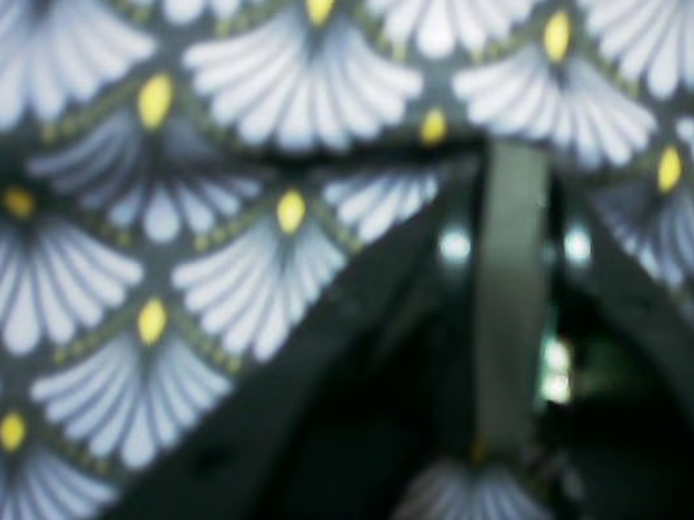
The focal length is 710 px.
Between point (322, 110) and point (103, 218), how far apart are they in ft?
0.118

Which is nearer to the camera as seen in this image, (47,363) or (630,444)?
(630,444)

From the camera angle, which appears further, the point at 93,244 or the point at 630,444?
the point at 93,244

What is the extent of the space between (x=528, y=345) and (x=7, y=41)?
0.084 m

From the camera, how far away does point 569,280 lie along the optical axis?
0.291ft

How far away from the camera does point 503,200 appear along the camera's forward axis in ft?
0.332

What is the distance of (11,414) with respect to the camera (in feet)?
0.399

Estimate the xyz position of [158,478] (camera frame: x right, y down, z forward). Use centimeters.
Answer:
(-1.6, 1.9, 6.7)

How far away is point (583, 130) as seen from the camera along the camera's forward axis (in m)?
0.105

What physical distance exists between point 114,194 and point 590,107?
7.2cm

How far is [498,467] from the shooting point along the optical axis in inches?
4.60

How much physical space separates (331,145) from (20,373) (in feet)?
0.191

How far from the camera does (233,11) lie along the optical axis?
0.105 meters

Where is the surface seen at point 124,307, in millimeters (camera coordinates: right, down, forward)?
(-32, 7, 117)

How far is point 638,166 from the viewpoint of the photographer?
10.6 cm

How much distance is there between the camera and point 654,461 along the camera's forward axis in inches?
2.83

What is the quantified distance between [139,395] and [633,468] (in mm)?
76

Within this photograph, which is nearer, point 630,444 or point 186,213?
point 630,444

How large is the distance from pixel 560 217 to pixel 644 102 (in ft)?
0.085

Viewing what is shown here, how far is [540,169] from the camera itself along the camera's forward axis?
0.341ft

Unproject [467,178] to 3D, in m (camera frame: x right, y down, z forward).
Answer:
(0.019, -0.012, 0.107)
